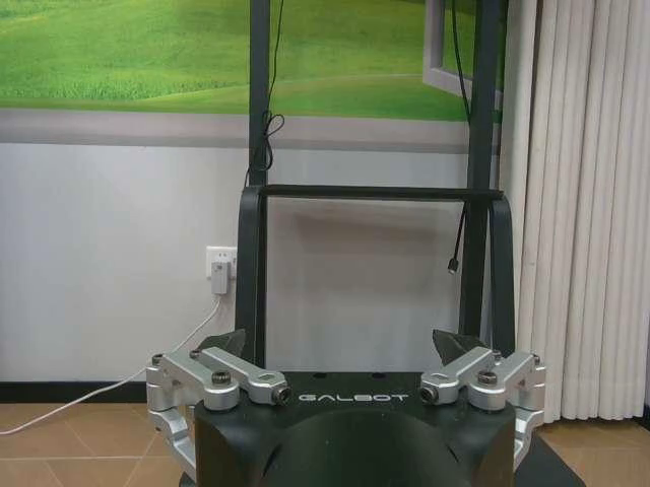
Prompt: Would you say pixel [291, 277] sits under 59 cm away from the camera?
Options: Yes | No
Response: No

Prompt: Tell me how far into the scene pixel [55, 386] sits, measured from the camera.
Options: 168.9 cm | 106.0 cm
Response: 106.0 cm

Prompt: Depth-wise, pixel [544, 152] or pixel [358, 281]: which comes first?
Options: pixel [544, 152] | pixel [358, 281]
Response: pixel [544, 152]

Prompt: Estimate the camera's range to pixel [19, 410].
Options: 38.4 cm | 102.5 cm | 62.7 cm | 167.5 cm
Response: 102.5 cm

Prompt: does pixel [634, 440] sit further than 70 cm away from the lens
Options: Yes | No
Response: Yes

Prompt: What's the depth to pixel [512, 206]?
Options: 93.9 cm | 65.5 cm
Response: 93.9 cm

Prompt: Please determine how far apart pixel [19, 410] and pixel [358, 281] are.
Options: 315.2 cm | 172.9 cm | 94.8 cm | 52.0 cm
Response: 94.8 cm

